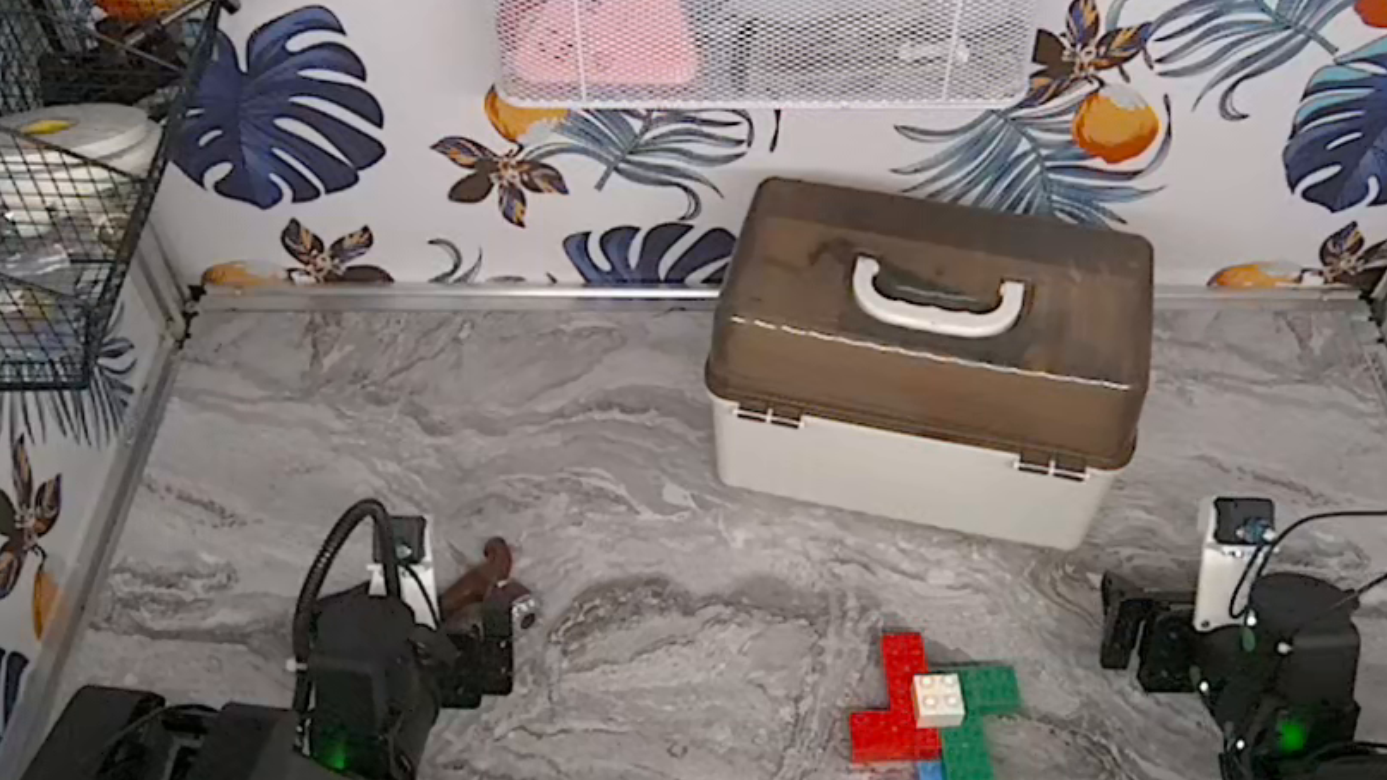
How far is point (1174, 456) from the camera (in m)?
1.138
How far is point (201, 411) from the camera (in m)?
1.160
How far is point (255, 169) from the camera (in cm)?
116.8
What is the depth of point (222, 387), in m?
1.181
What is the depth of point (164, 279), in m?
1.220
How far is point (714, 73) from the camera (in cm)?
91.4
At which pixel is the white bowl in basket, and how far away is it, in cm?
(35, 165), 81.2 cm
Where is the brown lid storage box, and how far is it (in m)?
(877, 361), 0.918 m
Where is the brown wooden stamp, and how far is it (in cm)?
(490, 581), 100.6 cm
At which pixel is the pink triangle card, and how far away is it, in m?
(602, 28), 0.890 m
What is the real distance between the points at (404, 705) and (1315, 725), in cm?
54.1
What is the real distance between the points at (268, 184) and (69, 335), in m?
0.452
